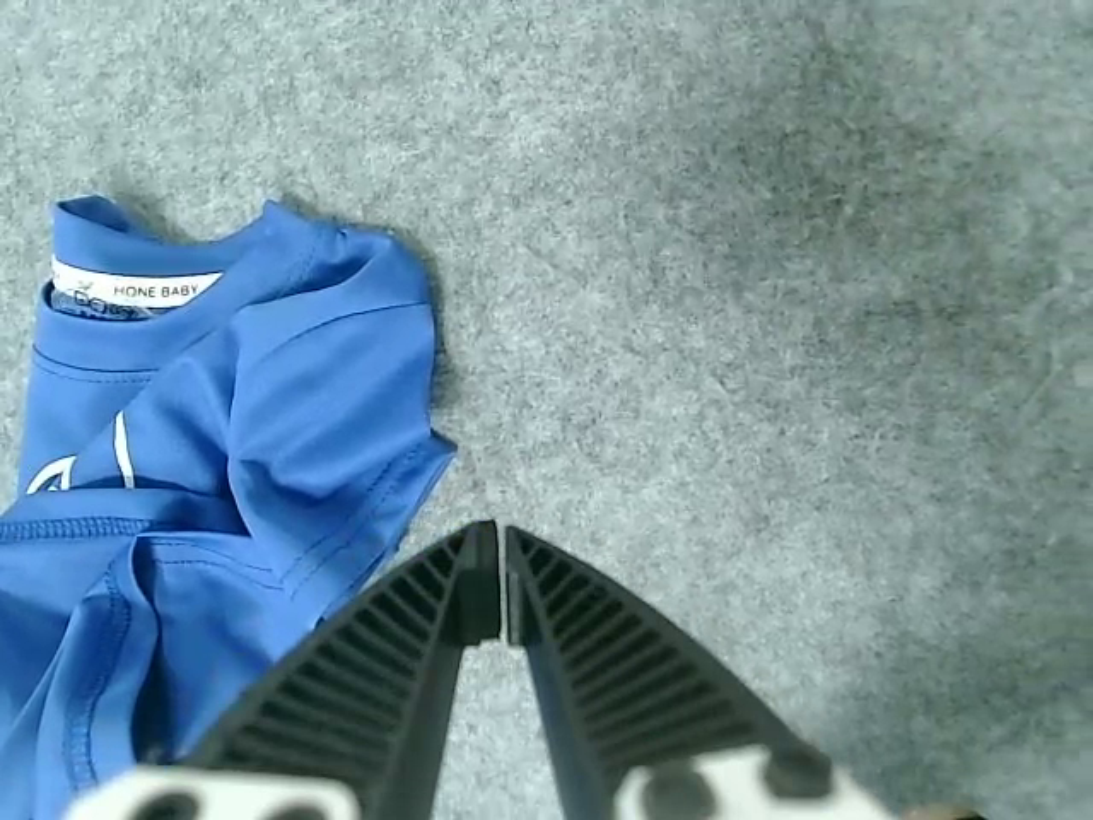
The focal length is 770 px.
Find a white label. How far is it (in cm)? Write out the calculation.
Location: (134, 291)
Opposite edges: (54, 279), (202, 292)
Size in pixels = √((202 − 54)² + (292 − 279)²) = 149 px
Physical size ≈ 5.0 cm
Distance from the camera = focal length × physical size ÷ size in pixels = 770 × 5.0 ÷ 149 = 25.8 cm
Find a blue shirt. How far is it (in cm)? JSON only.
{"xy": [233, 453], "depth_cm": 24.6}
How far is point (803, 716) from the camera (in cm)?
25.3
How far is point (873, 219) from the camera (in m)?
0.24
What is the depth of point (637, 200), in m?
0.25
